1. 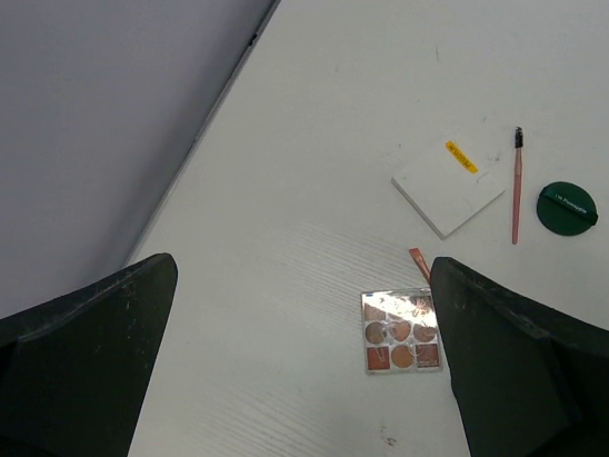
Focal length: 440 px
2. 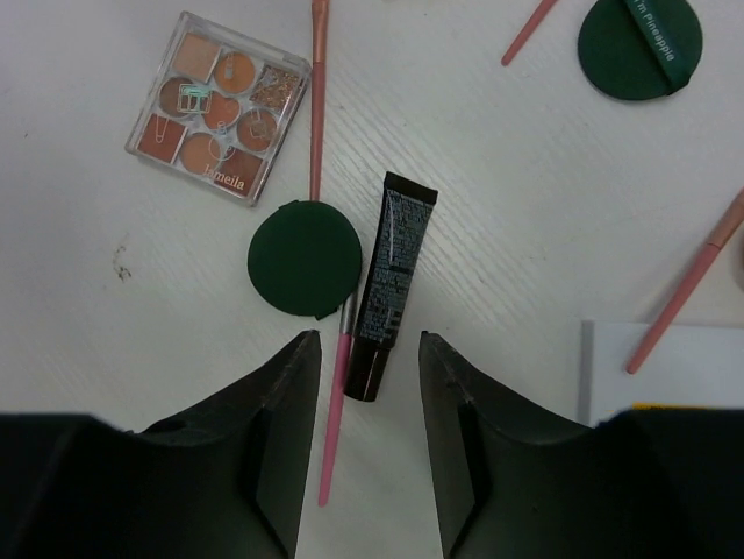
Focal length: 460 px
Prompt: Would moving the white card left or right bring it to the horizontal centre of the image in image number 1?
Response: Left

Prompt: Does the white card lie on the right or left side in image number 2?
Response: Right

